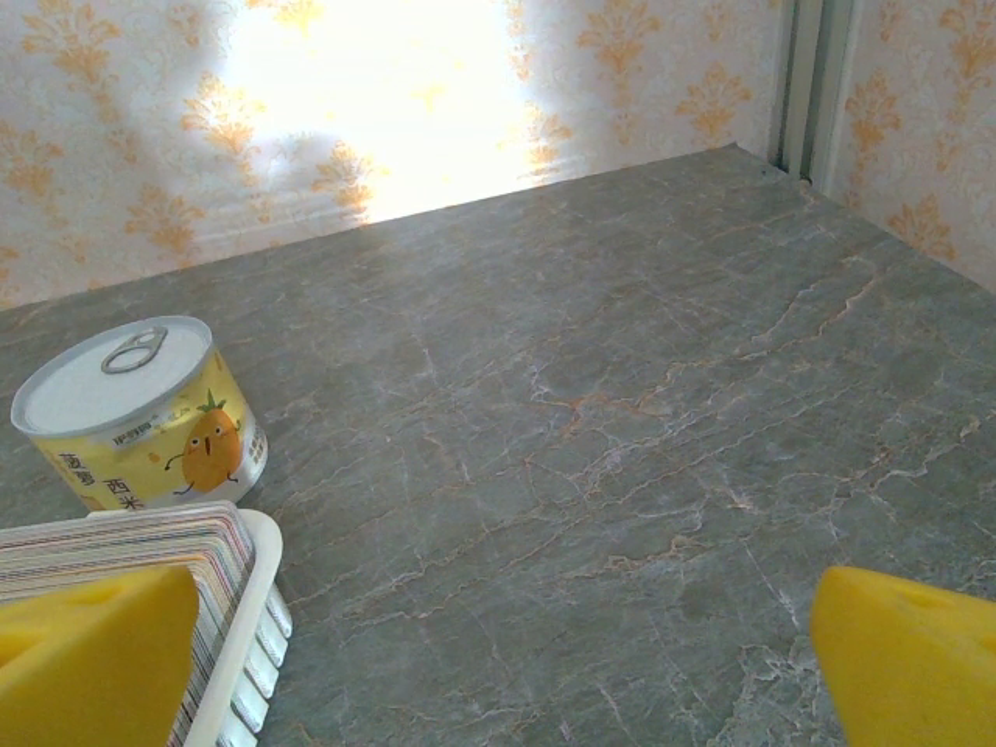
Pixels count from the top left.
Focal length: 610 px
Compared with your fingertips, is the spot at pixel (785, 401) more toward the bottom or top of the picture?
Top.

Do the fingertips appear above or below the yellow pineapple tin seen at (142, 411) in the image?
Below.

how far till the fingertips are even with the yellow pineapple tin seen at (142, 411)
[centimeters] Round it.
12 centimeters.

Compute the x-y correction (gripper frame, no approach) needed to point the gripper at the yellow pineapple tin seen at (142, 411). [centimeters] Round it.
Left 13 centimeters, then down 4 centimeters.

